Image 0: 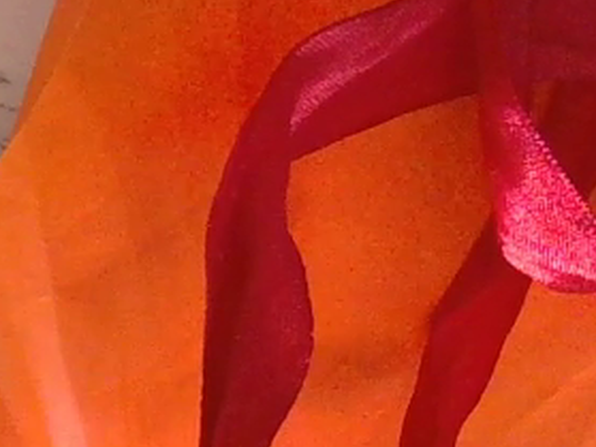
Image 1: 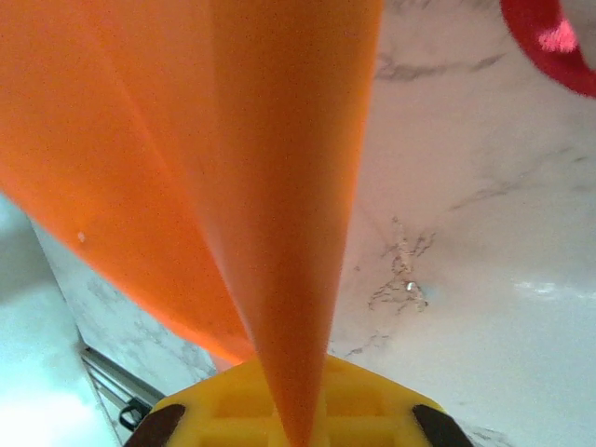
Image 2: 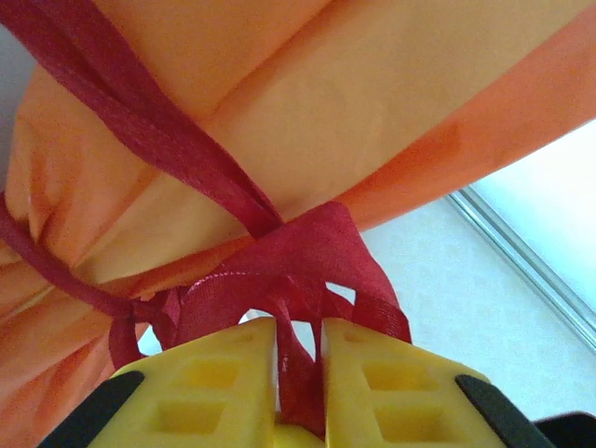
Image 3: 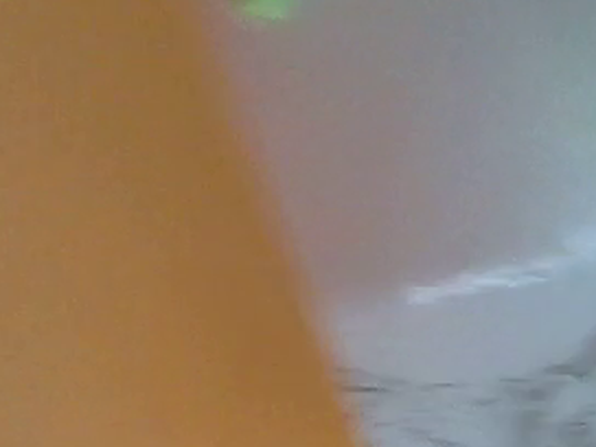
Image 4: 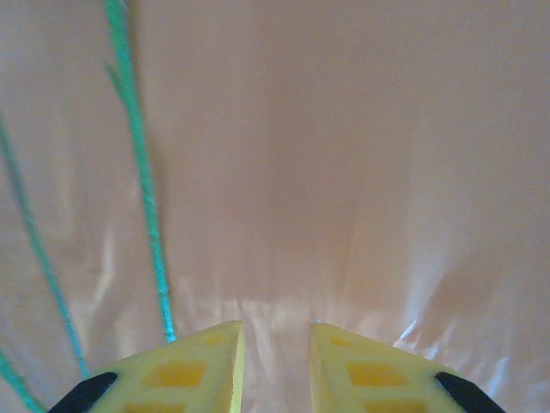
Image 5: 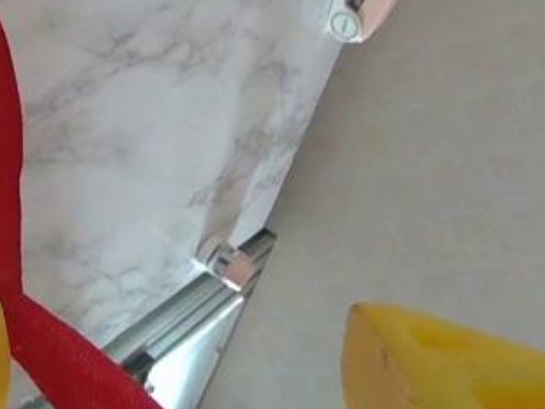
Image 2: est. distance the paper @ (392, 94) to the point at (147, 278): 71 millimetres.
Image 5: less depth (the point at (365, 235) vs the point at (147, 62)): The point at (147, 62).
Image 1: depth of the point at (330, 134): 118 millimetres.
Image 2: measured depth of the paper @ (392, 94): 73 millimetres.
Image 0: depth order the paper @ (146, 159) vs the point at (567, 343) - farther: The point at (567, 343).
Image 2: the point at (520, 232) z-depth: 616 millimetres.
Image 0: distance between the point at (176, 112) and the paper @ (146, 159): 9 millimetres.
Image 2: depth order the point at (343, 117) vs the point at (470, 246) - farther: The point at (470, 246).
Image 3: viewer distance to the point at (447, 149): 119 millimetres.
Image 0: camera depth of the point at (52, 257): 130 millimetres.
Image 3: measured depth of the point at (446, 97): 115 millimetres.
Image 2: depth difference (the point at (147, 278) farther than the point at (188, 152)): 25 millimetres.
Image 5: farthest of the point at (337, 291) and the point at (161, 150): The point at (337, 291).
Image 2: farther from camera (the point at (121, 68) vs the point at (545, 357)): The point at (545, 357).
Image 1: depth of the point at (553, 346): 102 millimetres.
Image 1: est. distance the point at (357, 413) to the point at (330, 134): 81 millimetres.
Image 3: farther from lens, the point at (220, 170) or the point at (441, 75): The point at (220, 170).
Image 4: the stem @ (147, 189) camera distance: 136 millimetres.
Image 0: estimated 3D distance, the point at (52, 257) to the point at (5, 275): 8 millimetres.
